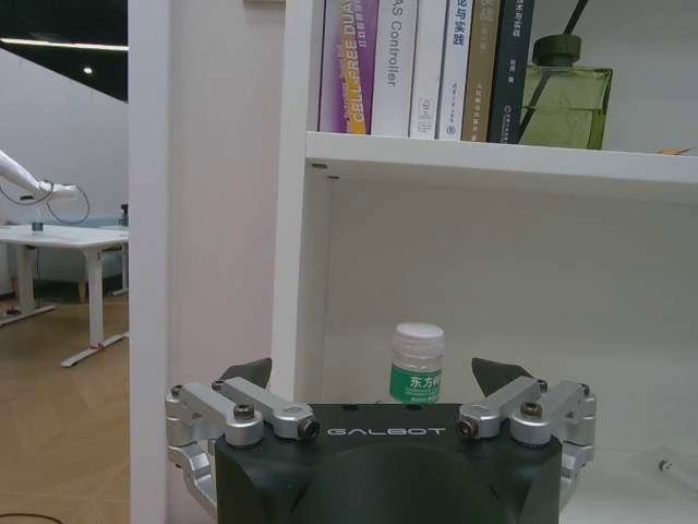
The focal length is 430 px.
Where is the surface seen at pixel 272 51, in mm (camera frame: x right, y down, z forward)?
(-95, -262, 519)

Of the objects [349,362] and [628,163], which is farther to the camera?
[349,362]

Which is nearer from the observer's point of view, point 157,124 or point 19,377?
point 157,124

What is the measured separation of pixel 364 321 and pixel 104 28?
5.077m

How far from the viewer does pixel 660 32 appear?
0.495m

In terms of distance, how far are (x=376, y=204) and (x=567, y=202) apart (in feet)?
0.767

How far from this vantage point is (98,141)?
4.203 m

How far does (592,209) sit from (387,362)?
0.319m

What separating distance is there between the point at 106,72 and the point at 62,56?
1.339 feet

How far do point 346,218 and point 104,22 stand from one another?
5044mm

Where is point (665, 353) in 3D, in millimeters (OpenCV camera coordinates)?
(404, 109, 546)

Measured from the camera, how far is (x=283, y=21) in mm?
510

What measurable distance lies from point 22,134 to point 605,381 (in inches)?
169.49

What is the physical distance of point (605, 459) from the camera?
1.788 ft

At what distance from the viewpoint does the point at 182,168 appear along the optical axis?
0.545 meters

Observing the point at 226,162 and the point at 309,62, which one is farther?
the point at 226,162

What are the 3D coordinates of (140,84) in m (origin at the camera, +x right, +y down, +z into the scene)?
(-0.256, -0.223, 0.520)

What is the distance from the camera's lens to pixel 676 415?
0.557 metres

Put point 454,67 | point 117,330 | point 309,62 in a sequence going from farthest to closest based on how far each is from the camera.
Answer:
1. point 117,330
2. point 454,67
3. point 309,62

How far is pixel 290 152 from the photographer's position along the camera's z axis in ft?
0.963

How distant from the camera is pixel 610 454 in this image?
0.557m

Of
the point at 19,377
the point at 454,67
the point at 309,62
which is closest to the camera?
the point at 309,62

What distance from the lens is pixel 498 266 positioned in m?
0.539
